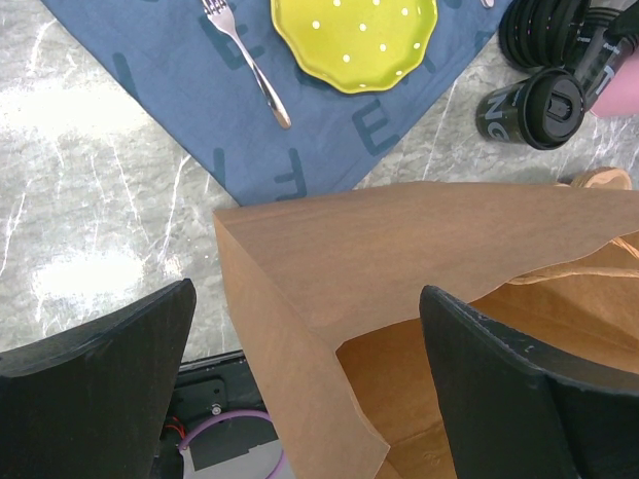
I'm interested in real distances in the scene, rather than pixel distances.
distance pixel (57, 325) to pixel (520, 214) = 43.0cm.
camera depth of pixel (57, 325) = 39.9cm.
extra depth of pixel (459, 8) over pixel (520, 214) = 21.8cm.
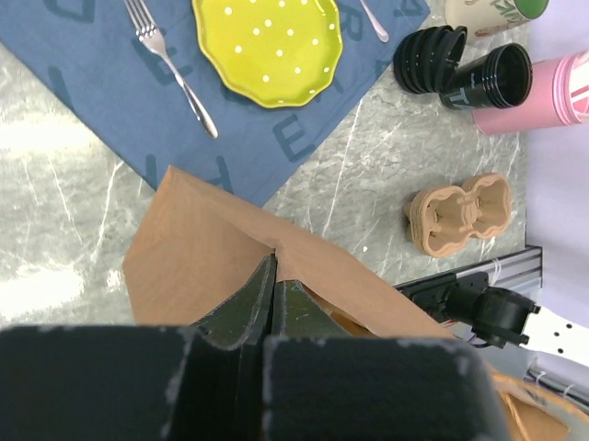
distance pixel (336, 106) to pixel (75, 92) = 32.1cm.
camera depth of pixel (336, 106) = 51.0cm.
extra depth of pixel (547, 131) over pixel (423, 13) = 16.8cm.
